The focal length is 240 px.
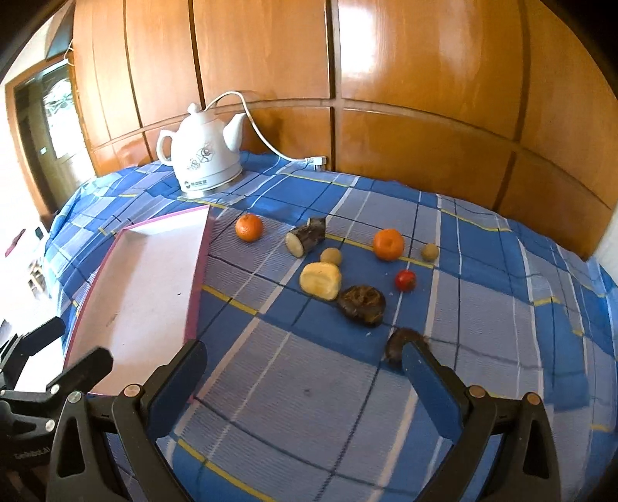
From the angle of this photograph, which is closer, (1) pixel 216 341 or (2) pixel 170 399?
(2) pixel 170 399

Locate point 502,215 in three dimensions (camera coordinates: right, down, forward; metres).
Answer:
(0.447, -0.123, 0.386)

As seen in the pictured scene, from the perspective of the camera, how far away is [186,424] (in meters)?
0.160

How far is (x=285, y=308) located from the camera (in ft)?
0.831

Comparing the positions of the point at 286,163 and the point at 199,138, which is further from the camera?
the point at 286,163

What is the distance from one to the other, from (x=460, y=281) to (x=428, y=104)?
13.17 inches

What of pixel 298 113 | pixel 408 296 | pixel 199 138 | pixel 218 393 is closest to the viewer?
pixel 218 393

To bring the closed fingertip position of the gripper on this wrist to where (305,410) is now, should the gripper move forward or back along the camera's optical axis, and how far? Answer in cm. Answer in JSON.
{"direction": "forward", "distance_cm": 4.6}

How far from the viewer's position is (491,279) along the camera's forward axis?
0.262 meters

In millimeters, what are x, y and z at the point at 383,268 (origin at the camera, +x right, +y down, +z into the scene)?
(101, -2, 291)

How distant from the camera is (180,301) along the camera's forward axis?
257 mm

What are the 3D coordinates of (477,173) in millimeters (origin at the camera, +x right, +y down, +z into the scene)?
(357, -199, 363)

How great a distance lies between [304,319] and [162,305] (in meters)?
0.175

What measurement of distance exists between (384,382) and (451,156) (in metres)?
0.440

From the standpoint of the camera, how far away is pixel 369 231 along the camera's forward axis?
340mm

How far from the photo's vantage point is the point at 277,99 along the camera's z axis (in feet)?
1.438

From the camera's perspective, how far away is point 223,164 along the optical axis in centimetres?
42.9

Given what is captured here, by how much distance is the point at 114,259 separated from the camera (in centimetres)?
30.9

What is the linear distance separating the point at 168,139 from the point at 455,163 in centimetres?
87.4

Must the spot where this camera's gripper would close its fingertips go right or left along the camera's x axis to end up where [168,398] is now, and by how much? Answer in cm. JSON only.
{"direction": "left", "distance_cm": 5.0}

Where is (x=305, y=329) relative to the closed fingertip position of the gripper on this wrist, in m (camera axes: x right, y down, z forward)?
(0.000, 0.024, 0.105)

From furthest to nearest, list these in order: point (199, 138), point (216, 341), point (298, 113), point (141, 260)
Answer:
1. point (298, 113)
2. point (199, 138)
3. point (141, 260)
4. point (216, 341)

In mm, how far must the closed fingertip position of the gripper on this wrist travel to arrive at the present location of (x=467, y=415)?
93

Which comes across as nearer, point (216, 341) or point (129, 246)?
point (216, 341)

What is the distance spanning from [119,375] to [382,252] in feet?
1.142

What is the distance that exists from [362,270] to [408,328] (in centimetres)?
9.9

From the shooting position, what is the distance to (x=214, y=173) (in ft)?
1.402
